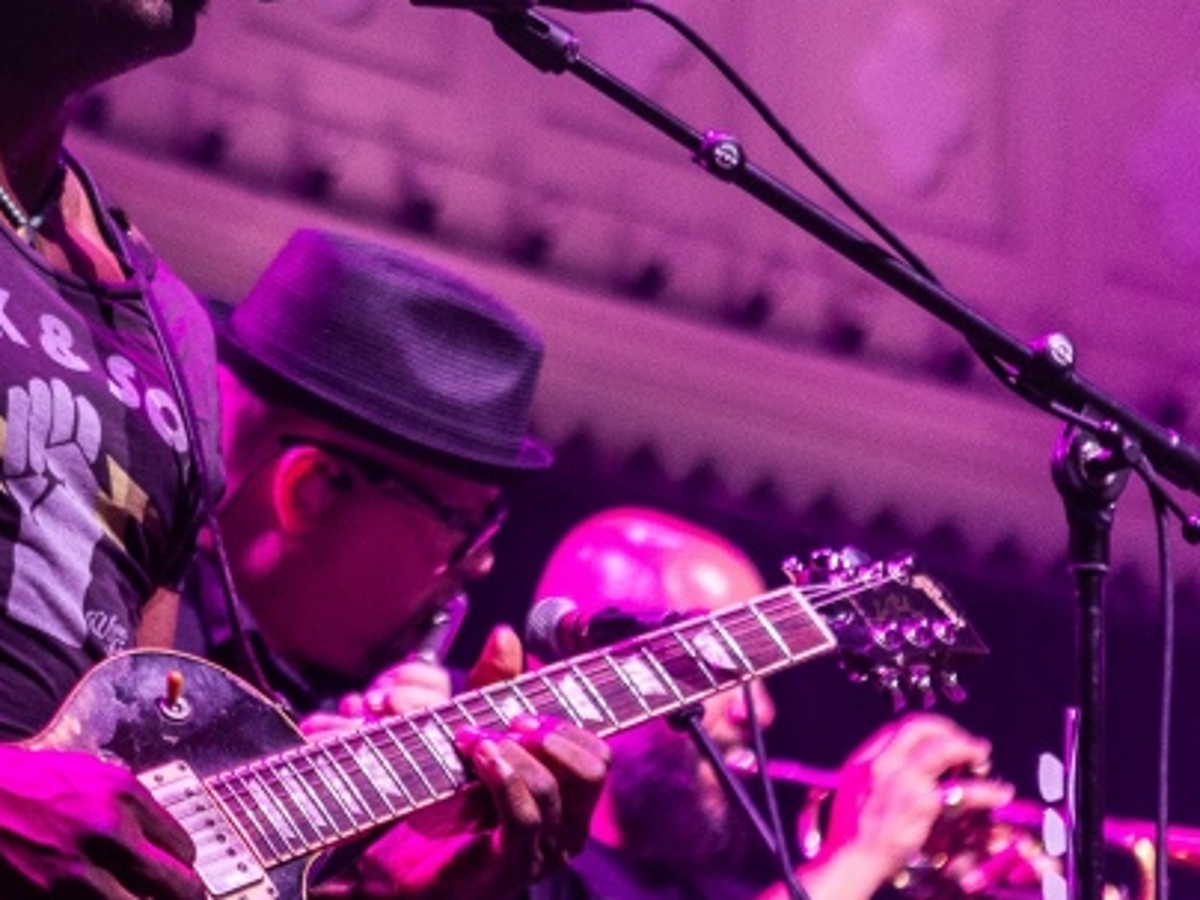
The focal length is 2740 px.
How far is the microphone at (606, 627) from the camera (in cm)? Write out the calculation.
Edges: (534, 656), (683, 616)
Real size across the line of sight ~ 18.9 cm
Size in the image = sqrt((683 - 534)**2 + (656 - 616)**2) = 154 px
Distance from the camera = focal length * real size / size in the image = 2740 * 18.9 / 154 = 336.3 cm
